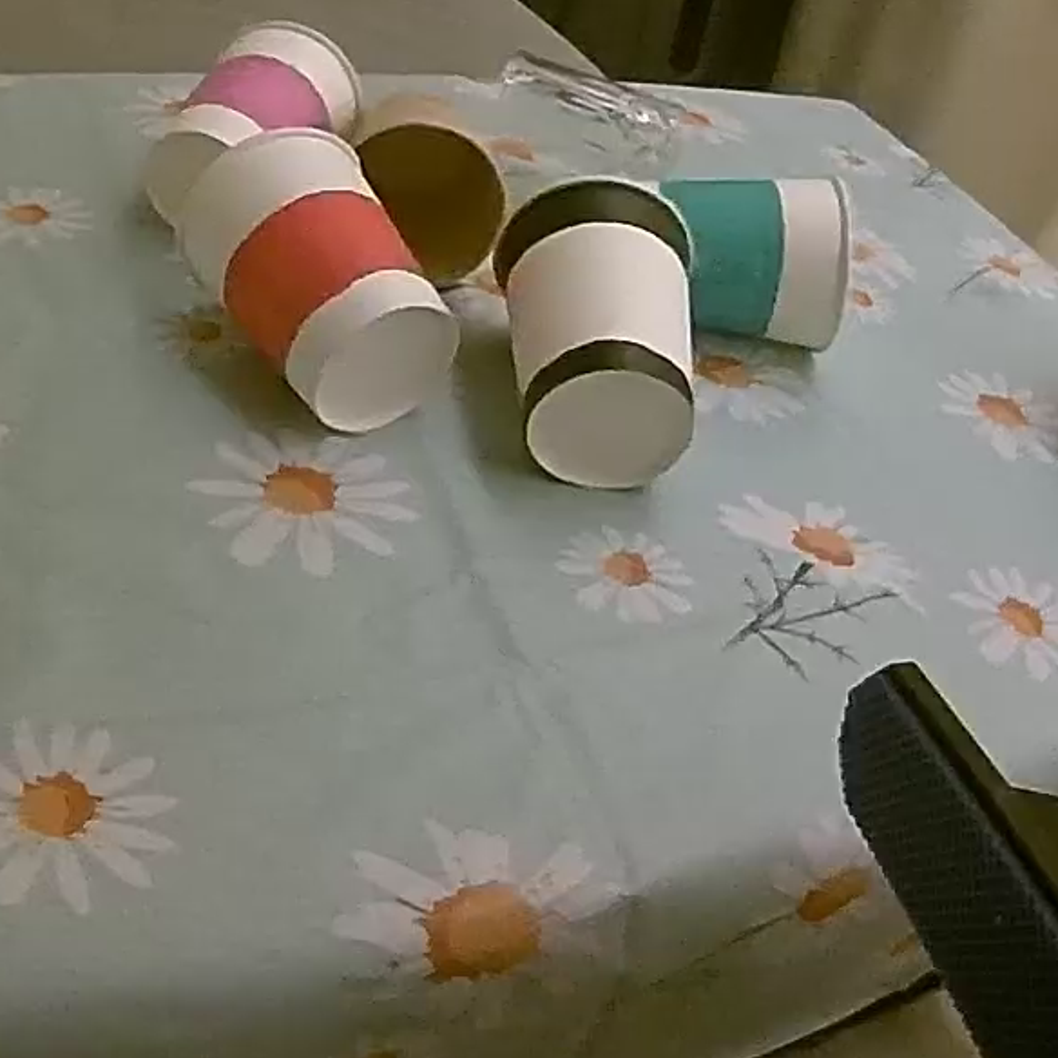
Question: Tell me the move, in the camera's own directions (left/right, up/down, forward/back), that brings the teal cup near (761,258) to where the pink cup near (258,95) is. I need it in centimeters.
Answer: left 19.8 / up 7.0 / forward 3.5

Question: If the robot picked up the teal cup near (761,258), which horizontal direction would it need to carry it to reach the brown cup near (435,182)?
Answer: left

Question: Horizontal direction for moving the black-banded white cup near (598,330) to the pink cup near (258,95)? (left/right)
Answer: left

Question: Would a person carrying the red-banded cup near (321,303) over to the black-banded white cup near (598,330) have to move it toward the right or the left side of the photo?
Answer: right

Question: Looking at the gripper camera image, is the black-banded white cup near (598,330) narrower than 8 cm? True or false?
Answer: True.

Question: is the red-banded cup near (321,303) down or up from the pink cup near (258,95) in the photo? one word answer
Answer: down

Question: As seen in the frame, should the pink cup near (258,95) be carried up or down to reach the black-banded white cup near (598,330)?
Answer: down

